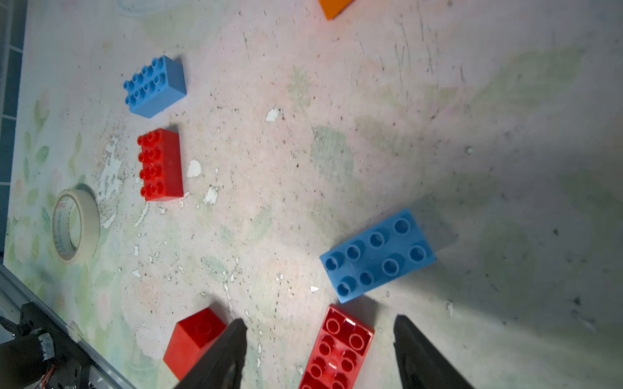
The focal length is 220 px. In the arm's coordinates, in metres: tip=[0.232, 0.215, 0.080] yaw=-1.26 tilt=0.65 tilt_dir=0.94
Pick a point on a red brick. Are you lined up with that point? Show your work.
Red brick: at (337, 350)
Going straight down, the gripper lands at: (344, 293)
Gap right in the image ≈ -0.007 m
Gap up in the image ≈ -0.037 m
Image right, in the arm's axes = (cos(yaw), sin(yaw)) = (cos(-1.26), sin(-1.26)) = (0.306, -0.952)
Image up, in the arm's axes = (-sin(yaw), cos(yaw)) = (0.952, 0.306)
Move = gap right × image right + gap up × image up = -0.007 × (0.306, -0.952) + (-0.037) × (0.952, 0.306) = (-0.037, -0.005) m
New position = tip + move = (0.232, 0.215) + (-0.037, -0.005) = (0.195, 0.210) m
Distance to move = √((-0.037)² + (-0.005)²) = 0.037 m
Lined up (within 0.02 m)? 0.037 ≥ 0.02, so no
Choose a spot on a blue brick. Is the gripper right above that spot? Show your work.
Blue brick: at (376, 253)
Going straight down, the gripper lands at: (344, 293)
Gap right in the image ≈ 0.018 m
Gap up in the image ≈ 0.023 m
Image right, in the arm's axes = (cos(yaw), sin(yaw)) = (cos(-1.26), sin(-1.26)) = (0.306, -0.952)
Image up, in the arm's axes = (-sin(yaw), cos(yaw)) = (0.952, 0.306)
Move = gap right × image right + gap up × image up = 0.018 × (0.306, -0.952) + 0.023 × (0.952, 0.306) = (0.027, -0.010) m
New position = tip + move = (0.232, 0.215) + (0.027, -0.010) = (0.259, 0.205) m
Distance to move = √(0.027² + (-0.010)²) = 0.029 m
Lined up (within 0.02 m)? 0.029 ≥ 0.02, so no
